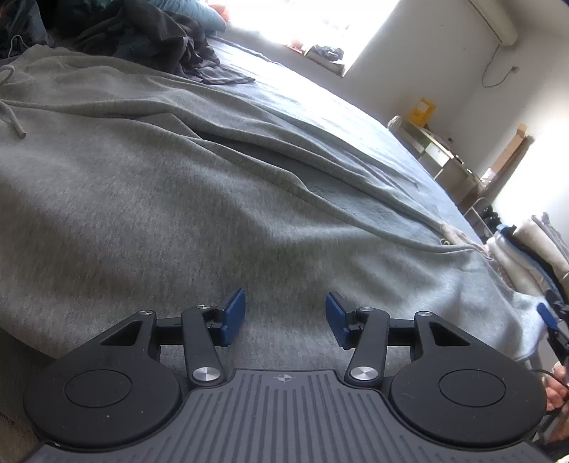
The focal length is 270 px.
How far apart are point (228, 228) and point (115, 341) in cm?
12.1

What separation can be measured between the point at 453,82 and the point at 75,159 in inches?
111.37

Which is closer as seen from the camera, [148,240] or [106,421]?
[106,421]

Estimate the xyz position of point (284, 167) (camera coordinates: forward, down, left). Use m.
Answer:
(0.313, -0.080, 0.001)

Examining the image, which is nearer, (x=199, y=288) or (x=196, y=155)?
(x=199, y=288)

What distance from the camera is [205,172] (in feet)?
0.667

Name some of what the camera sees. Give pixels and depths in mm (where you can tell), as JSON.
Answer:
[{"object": "drawstring", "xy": [14, 121]}, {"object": "grey sweatshirt-fabric garment", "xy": [149, 185], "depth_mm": 170}, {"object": "bed", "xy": [320, 93]}]

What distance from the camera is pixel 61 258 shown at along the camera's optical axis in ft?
0.342

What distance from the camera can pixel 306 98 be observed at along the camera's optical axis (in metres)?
0.792

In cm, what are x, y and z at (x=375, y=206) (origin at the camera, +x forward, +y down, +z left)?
(38.0, -4.3, -13.3)

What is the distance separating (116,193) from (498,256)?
73.4 cm

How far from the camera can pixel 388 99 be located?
2.046 metres

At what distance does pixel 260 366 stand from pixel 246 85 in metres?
0.634

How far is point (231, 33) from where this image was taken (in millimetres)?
1649

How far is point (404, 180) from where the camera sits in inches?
26.03

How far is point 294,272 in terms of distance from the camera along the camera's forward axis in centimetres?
19.1

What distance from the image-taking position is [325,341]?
0.537ft

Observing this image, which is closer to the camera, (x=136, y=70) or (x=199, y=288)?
(x=199, y=288)
